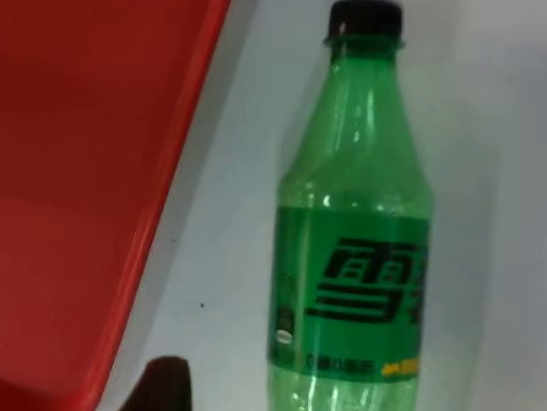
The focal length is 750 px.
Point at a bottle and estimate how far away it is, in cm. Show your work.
Location: (353, 214)
Opposite edges: (276, 233), (427, 246)
Size in pixels = √((427 − 276)² + (246 − 233)²) = 152 px
Physical size ≈ 5.6 cm
Depth = focal length × physical size / size in pixels = 750 × 5.6 / 152 = 27.6 cm
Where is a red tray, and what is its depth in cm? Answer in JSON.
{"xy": [48, 17], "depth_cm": 33.0}
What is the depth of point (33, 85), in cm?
33.1
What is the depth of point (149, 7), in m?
0.324
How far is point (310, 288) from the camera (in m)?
0.266
